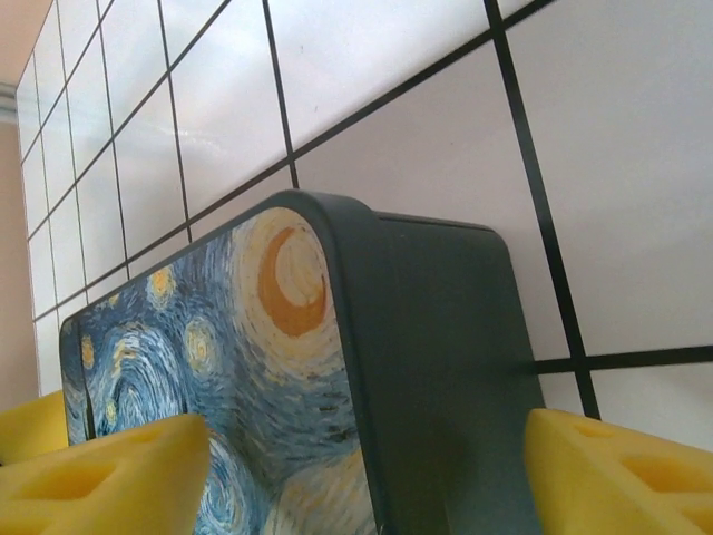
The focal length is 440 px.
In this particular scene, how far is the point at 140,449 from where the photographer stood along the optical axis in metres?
0.07

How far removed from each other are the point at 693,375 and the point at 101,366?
6.83 inches

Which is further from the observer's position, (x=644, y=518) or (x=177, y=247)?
(x=177, y=247)

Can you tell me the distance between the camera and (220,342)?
98mm

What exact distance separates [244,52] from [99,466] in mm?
205

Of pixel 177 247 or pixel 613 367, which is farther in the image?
pixel 177 247

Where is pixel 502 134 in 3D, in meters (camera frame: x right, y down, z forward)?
(0.044, -0.041, 0.131)

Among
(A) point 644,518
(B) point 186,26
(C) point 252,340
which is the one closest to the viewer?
(A) point 644,518

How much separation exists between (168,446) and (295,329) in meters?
0.03

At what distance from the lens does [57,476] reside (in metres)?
0.07

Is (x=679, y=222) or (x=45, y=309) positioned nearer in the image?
(x=679, y=222)

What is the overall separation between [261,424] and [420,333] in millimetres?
37

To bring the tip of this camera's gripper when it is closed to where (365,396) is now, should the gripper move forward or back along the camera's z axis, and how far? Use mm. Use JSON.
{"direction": "back", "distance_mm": 23}

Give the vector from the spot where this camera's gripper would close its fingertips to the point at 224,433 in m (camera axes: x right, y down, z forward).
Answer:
(-0.031, 0.001, 0.005)

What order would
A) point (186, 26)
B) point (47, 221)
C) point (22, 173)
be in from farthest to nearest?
point (22, 173), point (47, 221), point (186, 26)

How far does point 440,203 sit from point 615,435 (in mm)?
88

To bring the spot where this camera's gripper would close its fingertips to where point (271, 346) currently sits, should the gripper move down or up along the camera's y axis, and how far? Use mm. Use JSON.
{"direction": "up", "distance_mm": 20}

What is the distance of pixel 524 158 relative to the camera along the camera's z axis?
0.13 metres

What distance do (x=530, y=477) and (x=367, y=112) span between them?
0.431 feet

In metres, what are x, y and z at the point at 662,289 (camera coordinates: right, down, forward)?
(0.074, 0.004, 0.105)

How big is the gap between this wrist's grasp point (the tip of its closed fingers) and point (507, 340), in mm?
47

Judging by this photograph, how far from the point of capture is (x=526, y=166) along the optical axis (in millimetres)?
126

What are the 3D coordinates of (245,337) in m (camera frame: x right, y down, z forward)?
(-0.023, 0.013, 0.091)

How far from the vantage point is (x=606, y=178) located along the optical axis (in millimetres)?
112

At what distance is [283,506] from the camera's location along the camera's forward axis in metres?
0.08

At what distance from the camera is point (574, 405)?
119 millimetres

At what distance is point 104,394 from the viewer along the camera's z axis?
15.0 cm
